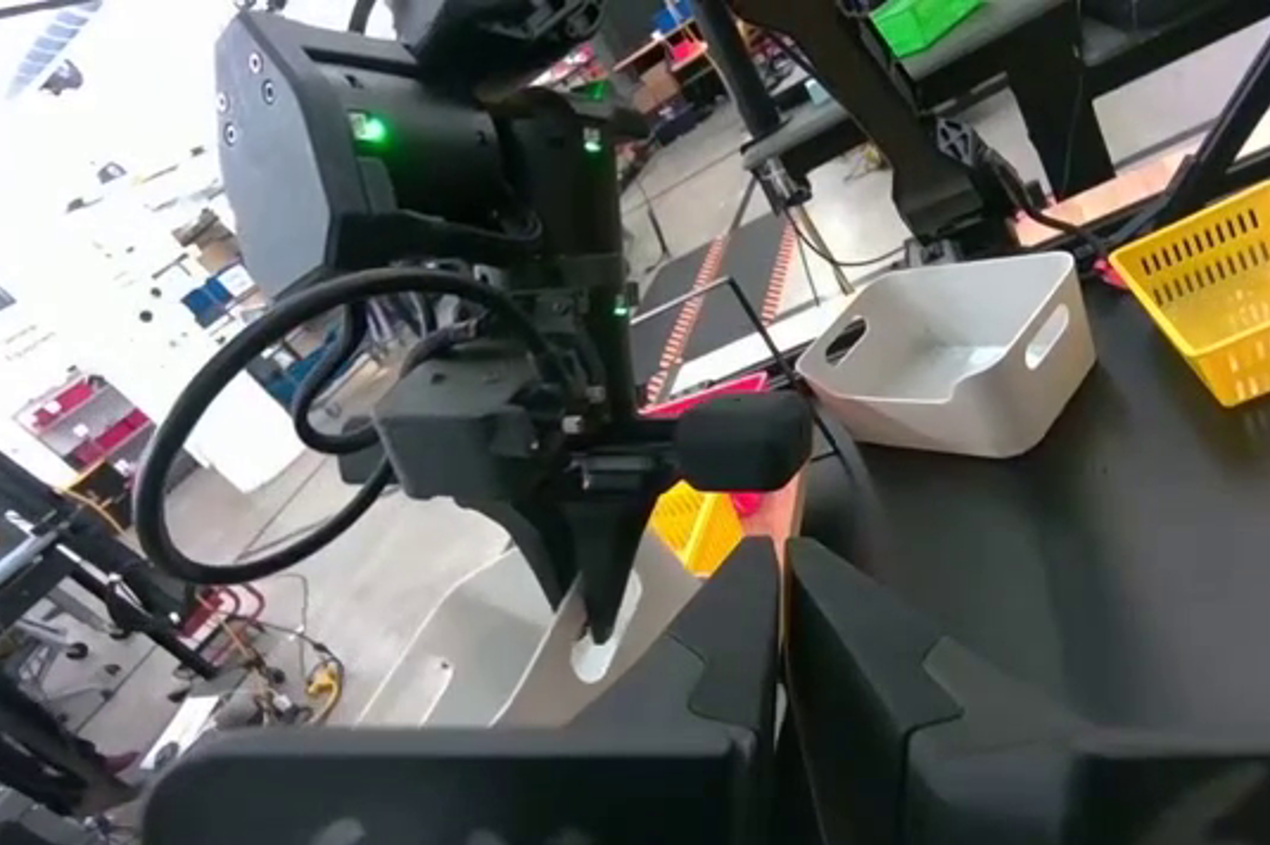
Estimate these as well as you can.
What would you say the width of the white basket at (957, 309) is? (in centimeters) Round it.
That'd be about 22 centimeters.
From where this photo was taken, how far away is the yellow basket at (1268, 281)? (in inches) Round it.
The depth is 21 inches.
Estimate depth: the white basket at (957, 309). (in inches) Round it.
26 inches.
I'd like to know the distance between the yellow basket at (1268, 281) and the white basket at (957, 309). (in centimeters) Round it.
My estimate is 22 centimeters.
